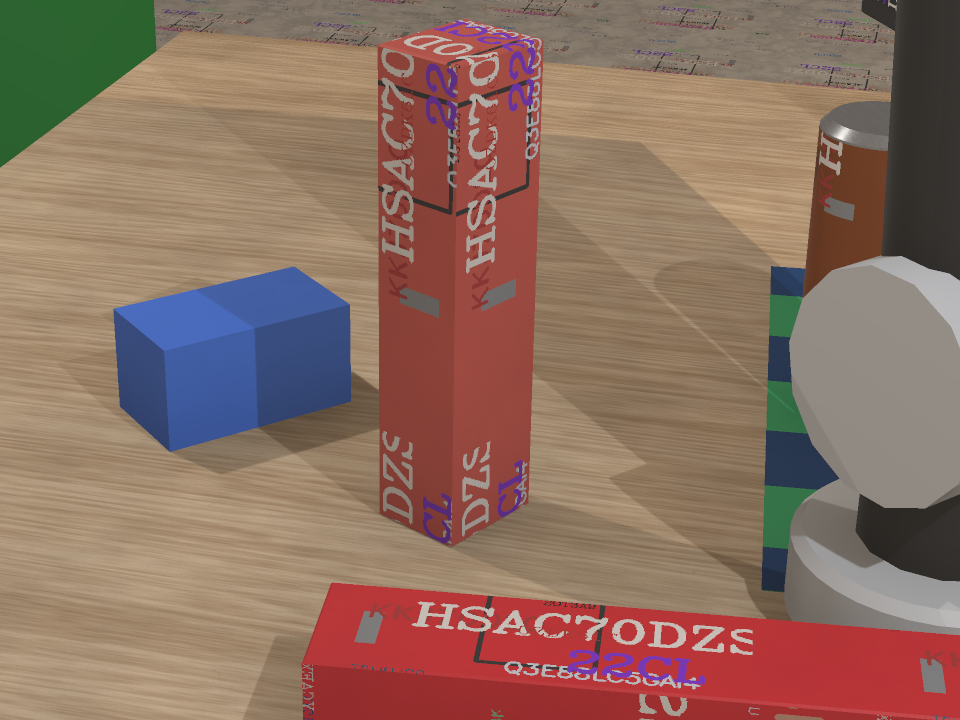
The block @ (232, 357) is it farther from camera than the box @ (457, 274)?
Yes

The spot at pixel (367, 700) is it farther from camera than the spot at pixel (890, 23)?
No

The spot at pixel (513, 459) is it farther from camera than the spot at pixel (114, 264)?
No

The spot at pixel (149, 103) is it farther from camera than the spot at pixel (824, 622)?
Yes

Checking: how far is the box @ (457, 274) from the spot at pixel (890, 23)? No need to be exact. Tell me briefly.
roughly 48 cm

